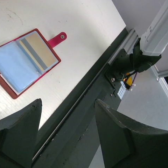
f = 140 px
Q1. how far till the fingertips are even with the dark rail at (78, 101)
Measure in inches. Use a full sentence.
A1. In the pointing direction, the distance still to close between the jaws and the dark rail at (78, 101) is 5.0 in.

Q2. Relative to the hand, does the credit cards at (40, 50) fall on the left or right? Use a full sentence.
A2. With the gripper as reference, the credit cards at (40, 50) sits to the left.

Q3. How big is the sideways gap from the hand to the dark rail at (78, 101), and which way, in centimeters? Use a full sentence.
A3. Lining my fingers up with the dark rail at (78, 101) takes a sideways move of 2.8 cm right.

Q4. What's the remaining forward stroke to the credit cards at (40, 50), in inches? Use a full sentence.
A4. The axial distance from the jaws to the credit cards at (40, 50) is 7.5 in.

